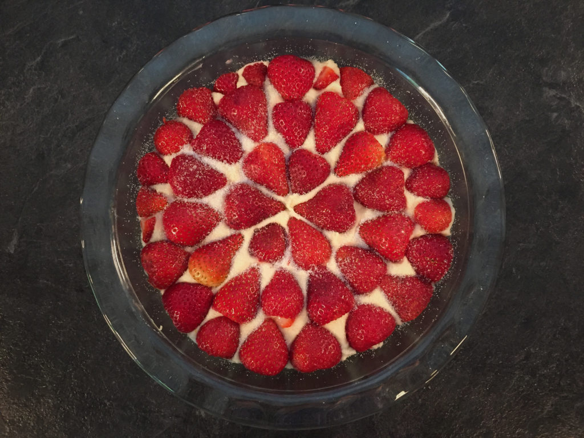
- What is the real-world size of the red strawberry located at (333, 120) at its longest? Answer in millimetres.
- 39 millimetres.
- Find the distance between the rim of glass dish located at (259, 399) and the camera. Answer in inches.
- 19.0 inches.
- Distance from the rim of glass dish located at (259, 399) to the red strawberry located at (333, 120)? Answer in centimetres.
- 19.5 centimetres.
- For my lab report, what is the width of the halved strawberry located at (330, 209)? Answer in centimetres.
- 3.0 centimetres.
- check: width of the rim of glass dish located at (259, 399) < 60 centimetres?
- Yes.
